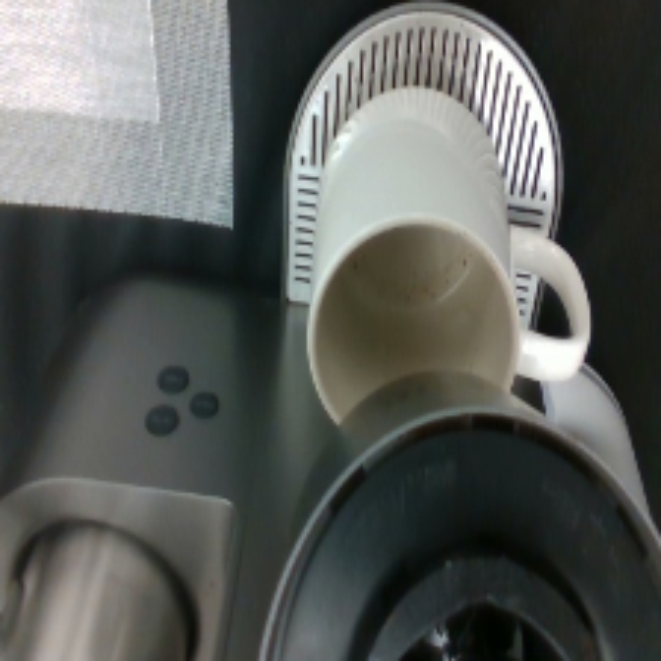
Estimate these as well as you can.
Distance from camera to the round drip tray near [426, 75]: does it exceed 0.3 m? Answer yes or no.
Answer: yes
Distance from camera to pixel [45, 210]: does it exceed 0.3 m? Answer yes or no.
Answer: yes
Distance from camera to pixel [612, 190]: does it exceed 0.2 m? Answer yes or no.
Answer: yes
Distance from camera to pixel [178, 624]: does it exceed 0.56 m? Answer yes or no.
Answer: no
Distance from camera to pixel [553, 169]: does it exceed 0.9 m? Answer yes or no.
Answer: no
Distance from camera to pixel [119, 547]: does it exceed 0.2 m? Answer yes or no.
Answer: yes
